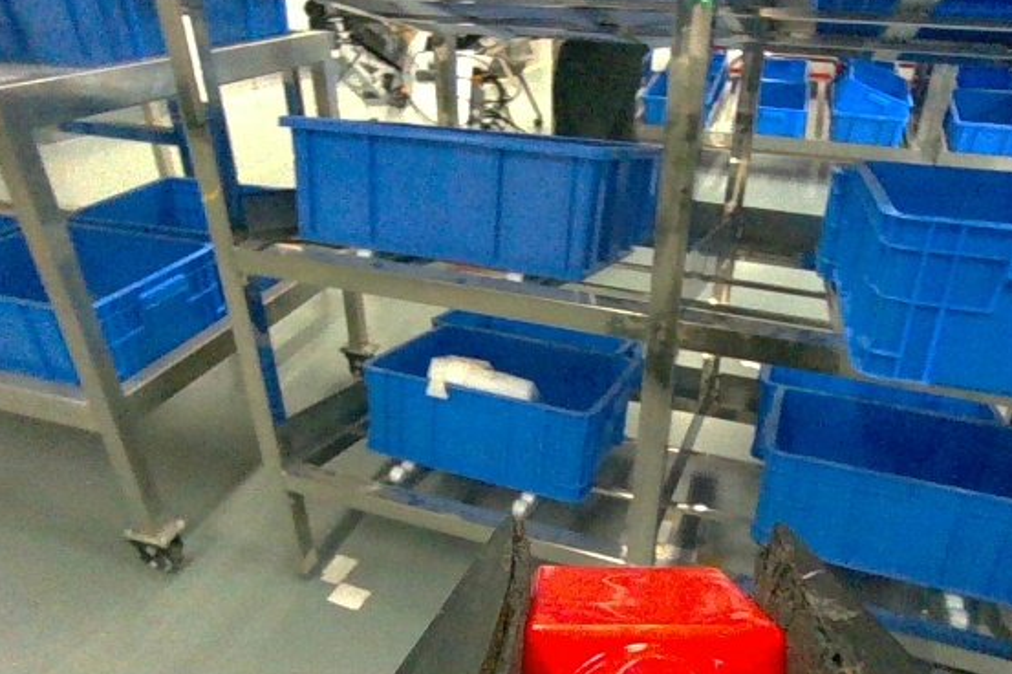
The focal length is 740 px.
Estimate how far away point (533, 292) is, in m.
0.958
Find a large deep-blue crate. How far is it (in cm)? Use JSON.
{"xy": [544, 445], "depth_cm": 121.1}
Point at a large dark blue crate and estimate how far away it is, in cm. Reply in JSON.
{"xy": [939, 500], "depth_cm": 104.5}
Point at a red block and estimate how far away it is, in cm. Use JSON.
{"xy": [654, 669], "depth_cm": 8.1}
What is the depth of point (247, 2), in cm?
145.8
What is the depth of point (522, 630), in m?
0.076
